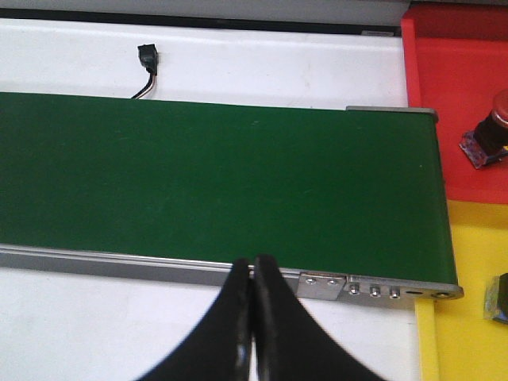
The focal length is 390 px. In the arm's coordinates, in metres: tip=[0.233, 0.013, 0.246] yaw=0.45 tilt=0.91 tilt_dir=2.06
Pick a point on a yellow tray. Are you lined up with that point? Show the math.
Yellow tray: pixel (463, 345)
Where the gripper would land if it went straight down: (277, 361)
Error right in the picture ≈ 0.147 m
Error up in the picture ≈ 0.017 m
Picture right, in the arm's axes = (cos(yaw), sin(yaw)) = (cos(0.45), sin(0.45)) = (0.900, 0.435)
Picture up, in the arm's axes = (-sin(yaw), cos(yaw)) = (-0.435, 0.900)
Move = error right * picture right + error up * picture up = 0.147 * (0.900, 0.435) + 0.017 * (-0.435, 0.900) = (0.125, 0.079) m
New position = tip + move = (0.233, 0.013) + (0.125, 0.079) = (0.358, 0.092) m
Length of the move = sqrt(0.125^2 + 0.079^2) = 0.148 m
Lined up (within 0.02 m)? 0.148 >= 0.02, so no
